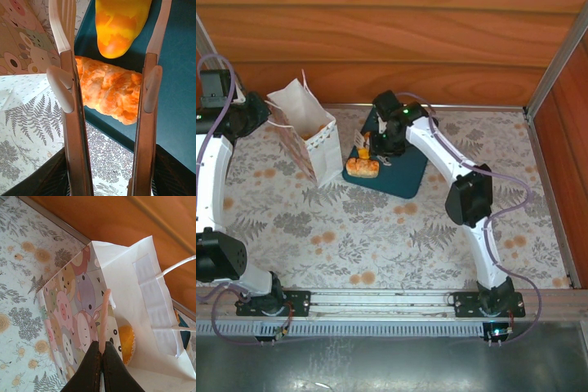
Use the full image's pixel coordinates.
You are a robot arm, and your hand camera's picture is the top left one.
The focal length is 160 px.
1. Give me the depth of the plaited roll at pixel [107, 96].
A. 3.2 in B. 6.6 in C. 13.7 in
B.
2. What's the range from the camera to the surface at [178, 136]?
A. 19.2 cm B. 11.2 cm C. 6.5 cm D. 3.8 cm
A.
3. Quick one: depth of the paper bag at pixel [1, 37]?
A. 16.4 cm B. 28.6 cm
A.
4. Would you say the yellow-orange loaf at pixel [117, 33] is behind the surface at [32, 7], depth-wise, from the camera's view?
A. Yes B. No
B.
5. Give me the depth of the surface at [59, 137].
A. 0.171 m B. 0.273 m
B.
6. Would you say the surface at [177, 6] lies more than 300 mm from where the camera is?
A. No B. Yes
A.
